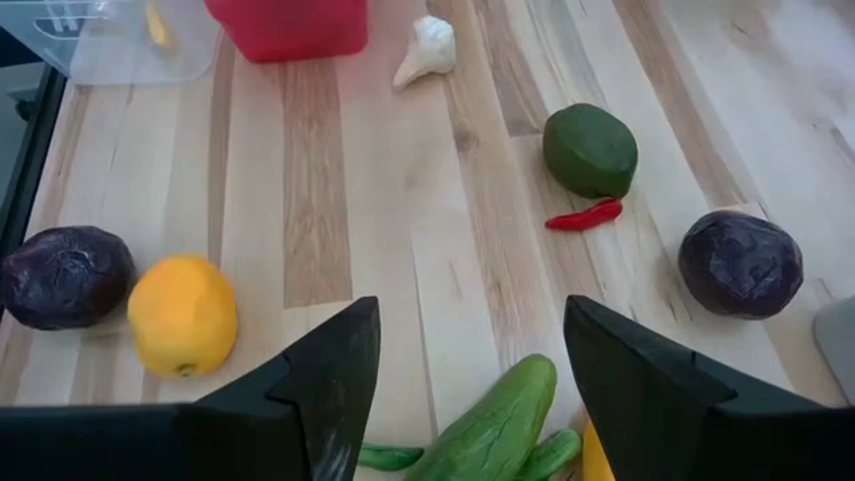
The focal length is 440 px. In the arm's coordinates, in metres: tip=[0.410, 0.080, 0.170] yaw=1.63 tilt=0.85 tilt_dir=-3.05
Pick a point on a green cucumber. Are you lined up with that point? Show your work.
Green cucumber: at (493, 421)
Spot straight below the gripper: (463, 408)
Offset right in the image ≈ 0.014 m
Offset up in the image ≈ -0.011 m
Image right, in the arm's axes = (cos(yaw), sin(yaw)) = (cos(1.63), sin(1.63)) = (-0.059, 0.998)
Image up, in the arm's axes = (-sin(yaw), cos(yaw)) = (-0.998, -0.059)
Move = offset right * image right + offset up * image up = 0.014 * (-0.059, 0.998) + (-0.011) * (-0.998, -0.059) = (0.010, 0.015) m
New position = tip + move = (0.410, 0.080) + (0.010, 0.015) = (0.420, 0.095) m
Distance to move = sqrt(0.010^2 + 0.015^2) = 0.018 m
Lined up (within 0.02 m)? 0.018 < 0.02, so yes
